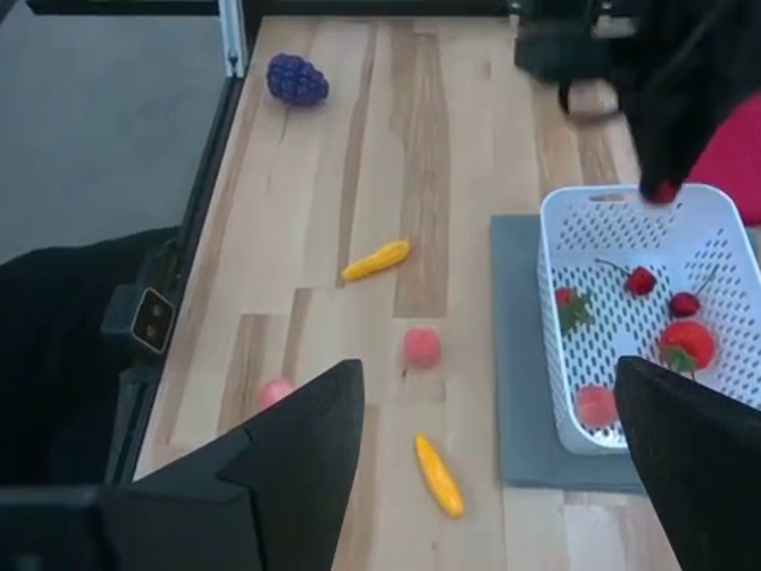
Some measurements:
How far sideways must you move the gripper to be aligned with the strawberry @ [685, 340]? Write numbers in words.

seventeen centimetres right

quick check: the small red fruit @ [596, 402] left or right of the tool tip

right

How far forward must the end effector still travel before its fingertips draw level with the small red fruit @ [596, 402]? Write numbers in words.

twenty-three centimetres

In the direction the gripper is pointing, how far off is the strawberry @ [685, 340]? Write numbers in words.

twenty-six centimetres

